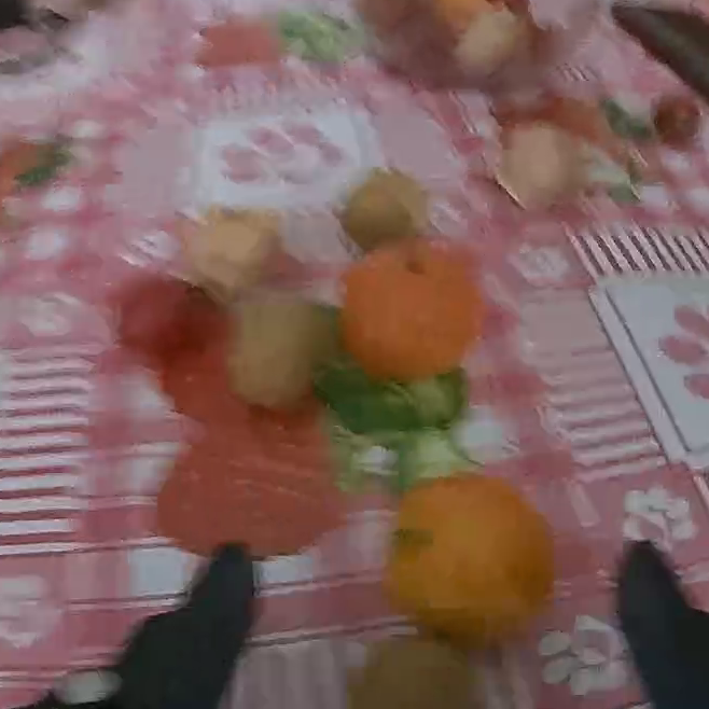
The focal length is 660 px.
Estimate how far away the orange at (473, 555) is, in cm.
13.0
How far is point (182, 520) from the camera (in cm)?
14.5
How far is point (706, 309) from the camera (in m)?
0.206
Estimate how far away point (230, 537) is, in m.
0.144
